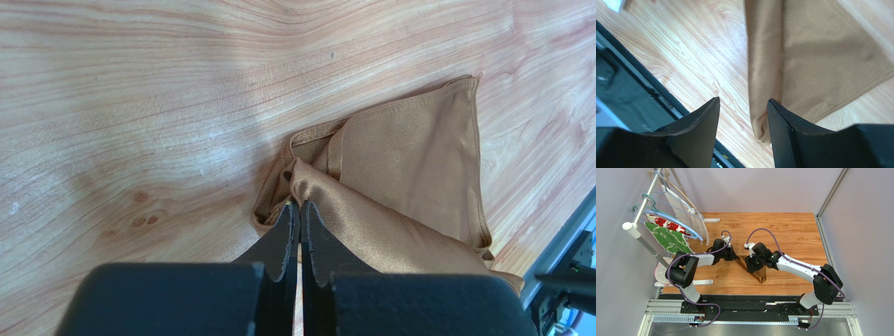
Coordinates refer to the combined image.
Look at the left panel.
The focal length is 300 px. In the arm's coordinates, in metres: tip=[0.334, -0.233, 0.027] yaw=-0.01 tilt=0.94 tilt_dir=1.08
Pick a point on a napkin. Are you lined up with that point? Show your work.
Napkin: pixel (413, 161)
Spot straight below the gripper: (281, 202)
Gap right in the image ≈ 0.111 m
Gap up in the image ≈ 0.021 m
Image right, in the arm's axes = (cos(yaw), sin(yaw)) = (cos(-0.01), sin(-0.01)) = (1.000, -0.010)
Image up, in the arm's axes = (-sin(yaw), cos(yaw)) = (0.010, 1.000)
Move = gap right · image right + gap up · image up = 0.111 · (1.000, -0.010) + 0.021 · (0.010, 1.000) = (0.111, 0.020) m
Target = tip + move = (0.334, -0.233) + (0.111, 0.020) = (0.445, -0.213) m
Distance to move = √(0.111² + 0.020²) = 0.113 m
Lined up (within 0.02 m)? 0.113 ≥ 0.02, so no
